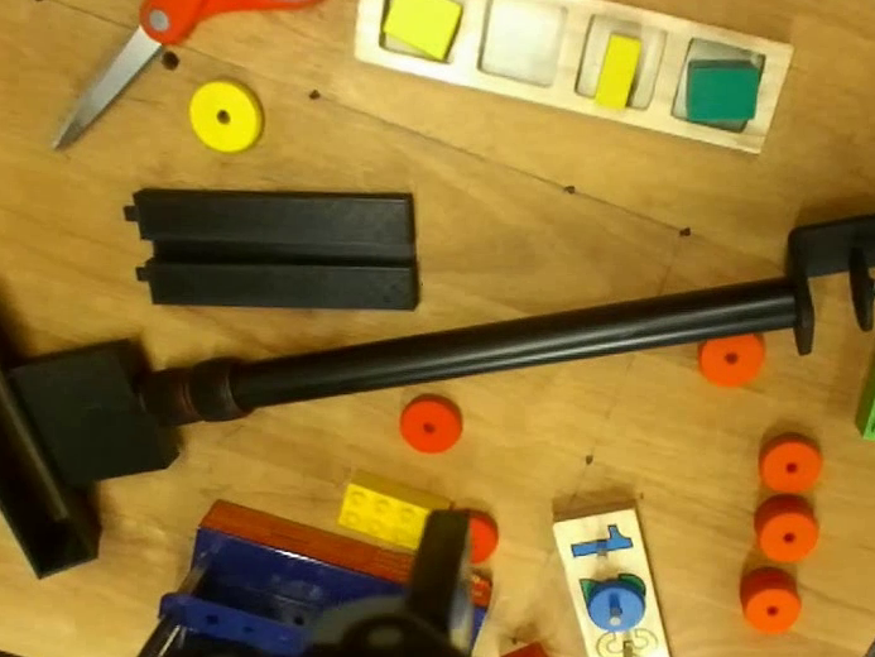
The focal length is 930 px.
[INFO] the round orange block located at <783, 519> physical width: 3.8 centimetres.
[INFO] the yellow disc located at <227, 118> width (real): 3.8 centimetres.
